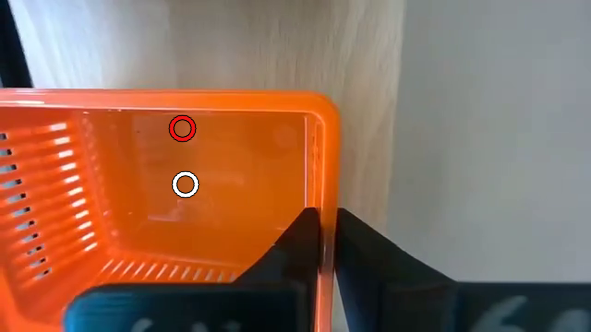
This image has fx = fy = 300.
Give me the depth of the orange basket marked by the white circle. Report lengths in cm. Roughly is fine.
The camera is 19 centimetres from the orange basket marked by the white circle.
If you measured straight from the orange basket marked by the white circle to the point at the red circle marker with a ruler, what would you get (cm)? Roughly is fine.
~4 centimetres
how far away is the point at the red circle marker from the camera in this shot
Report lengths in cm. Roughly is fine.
About 18 centimetres from the camera.
